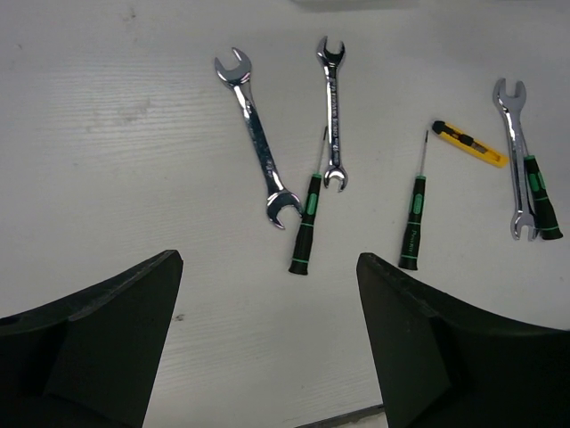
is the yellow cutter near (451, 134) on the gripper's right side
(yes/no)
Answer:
yes
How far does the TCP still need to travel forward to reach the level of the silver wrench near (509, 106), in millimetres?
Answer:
about 255 mm
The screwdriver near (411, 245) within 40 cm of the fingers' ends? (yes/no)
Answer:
yes
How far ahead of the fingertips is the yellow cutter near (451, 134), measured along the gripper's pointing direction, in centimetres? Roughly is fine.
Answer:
about 22 cm
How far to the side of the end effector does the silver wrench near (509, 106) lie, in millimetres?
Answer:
right: 254 mm
